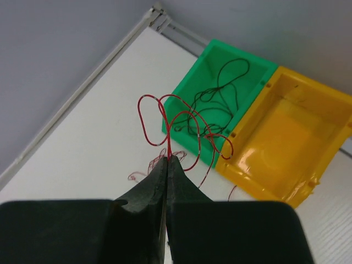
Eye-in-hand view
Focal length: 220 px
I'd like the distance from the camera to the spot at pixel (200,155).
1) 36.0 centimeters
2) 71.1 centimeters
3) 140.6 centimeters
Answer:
1)
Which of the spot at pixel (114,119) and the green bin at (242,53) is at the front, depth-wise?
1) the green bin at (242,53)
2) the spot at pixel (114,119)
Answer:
1)
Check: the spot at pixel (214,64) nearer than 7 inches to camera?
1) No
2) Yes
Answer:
1)
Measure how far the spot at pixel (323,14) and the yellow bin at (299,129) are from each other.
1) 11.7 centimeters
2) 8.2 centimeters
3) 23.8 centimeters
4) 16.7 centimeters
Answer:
4)
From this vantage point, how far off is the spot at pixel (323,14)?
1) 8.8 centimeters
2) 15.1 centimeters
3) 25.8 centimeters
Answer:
3)
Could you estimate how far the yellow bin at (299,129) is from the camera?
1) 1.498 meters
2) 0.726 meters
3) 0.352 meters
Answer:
3)
